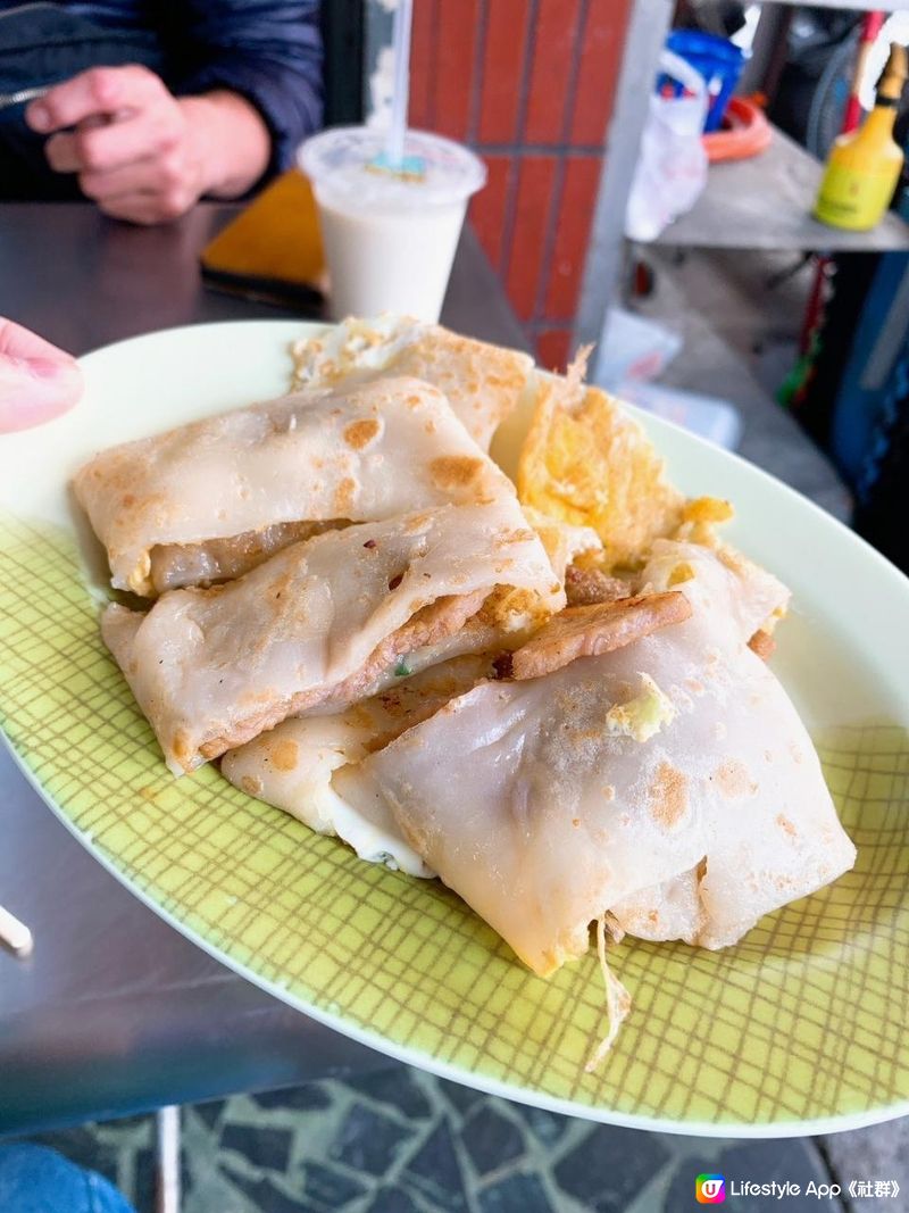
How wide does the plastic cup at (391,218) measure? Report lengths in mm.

Approx. 98 mm.

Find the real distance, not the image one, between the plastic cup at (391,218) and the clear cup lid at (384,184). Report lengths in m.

Approx. 0.025 m.

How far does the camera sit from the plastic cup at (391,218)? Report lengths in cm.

Approx. 72.7 cm.

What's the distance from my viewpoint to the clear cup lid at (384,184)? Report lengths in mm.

Approx. 739 mm.

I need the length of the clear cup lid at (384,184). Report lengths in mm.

Approx. 102 mm.

